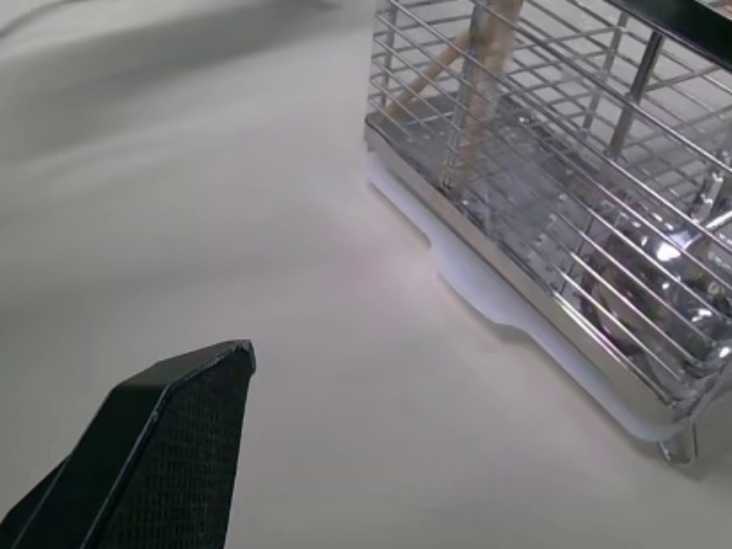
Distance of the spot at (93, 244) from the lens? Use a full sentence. The spot at (93, 244) is at a depth of 30 centimeters.
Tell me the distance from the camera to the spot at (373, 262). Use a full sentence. The distance between the camera and the spot at (373, 262) comes out to 32 centimeters.
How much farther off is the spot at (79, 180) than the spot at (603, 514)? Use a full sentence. The difference in camera distance, the spot at (79, 180) minus the spot at (603, 514), is 10 centimeters.
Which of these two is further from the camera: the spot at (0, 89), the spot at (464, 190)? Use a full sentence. In terms of distance to the camera, between the spot at (0, 89) and the spot at (464, 190) the larger belongs to the spot at (0, 89).
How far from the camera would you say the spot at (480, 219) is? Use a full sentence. Relative to the camera, the spot at (480, 219) sits at a depth of 29 centimeters.
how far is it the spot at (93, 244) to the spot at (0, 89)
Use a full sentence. The vector from the spot at (93, 244) to the spot at (0, 89) has a length of 14 centimeters.
